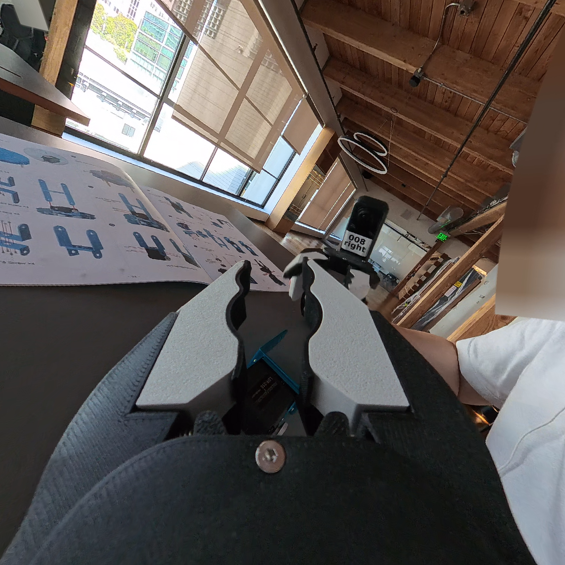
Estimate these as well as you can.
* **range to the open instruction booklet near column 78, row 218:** 9.6 in
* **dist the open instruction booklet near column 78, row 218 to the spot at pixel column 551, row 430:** 18.5 in
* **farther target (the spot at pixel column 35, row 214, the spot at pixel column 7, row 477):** the spot at pixel column 35, row 214
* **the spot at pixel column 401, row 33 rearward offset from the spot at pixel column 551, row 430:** 113.1 in
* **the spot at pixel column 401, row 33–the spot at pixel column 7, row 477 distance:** 181.2 in
